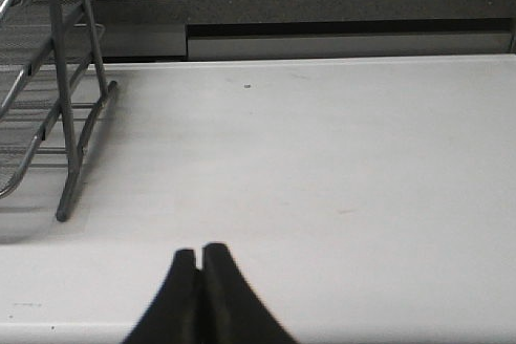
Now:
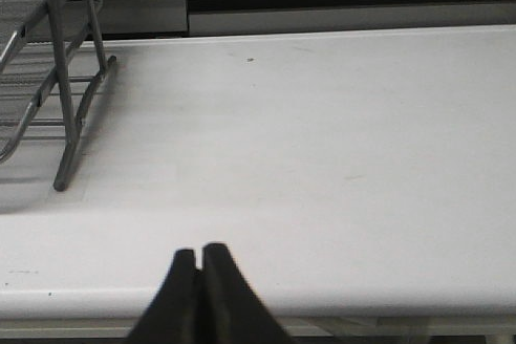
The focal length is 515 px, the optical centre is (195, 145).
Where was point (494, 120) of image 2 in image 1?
[483, 153]
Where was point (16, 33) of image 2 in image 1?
[22, 71]
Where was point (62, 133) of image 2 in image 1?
[64, 161]
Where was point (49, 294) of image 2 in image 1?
[52, 327]
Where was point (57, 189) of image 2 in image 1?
[59, 219]
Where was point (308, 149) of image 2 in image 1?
[303, 181]
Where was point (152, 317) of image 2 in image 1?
on the gripper
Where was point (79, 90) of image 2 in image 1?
[81, 116]
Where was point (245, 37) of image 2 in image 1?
[243, 62]
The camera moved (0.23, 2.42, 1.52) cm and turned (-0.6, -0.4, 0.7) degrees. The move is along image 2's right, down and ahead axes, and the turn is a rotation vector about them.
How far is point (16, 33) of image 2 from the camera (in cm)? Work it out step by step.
In image 1: (22, 71)
Lens distortion: small
Corrected for the turn = (22, 71) rotated by (0.6, 0.4, -0.7) degrees = (25, 68)
Parallax in y = 68 − 33 = 35 px
Pixels from centre = 68 − 145 = -77 px
Depth = (focal length × move down − pixels from centre × move ahead) ÷ parallax = (515 × 2.42 − (-77) × 1.52) ÷ 35 = (1246.3 − (-117.04)) ÷ 35 = 1363.34 ÷ 35 = 39.0 cm
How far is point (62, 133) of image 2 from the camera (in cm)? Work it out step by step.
In image 1: (64, 161)
Lens distortion: small
Corrected for the turn = (64, 161) rotated by (0.6, 0.4, -0.7) degrees = (68, 157)
Parallax in y = 157 − 133 = 24 px
Pixels from centre = 157 − 145 = 12 px
Depth = (focal length × move down − pixels from centre × move ahead) ÷ parallax = (515 × 2.42 − 12 × 1.52) ÷ 24 = (1246.3 − 18.24) ÷ 24 = 1228.06 ÷ 24 = 51.2 cm
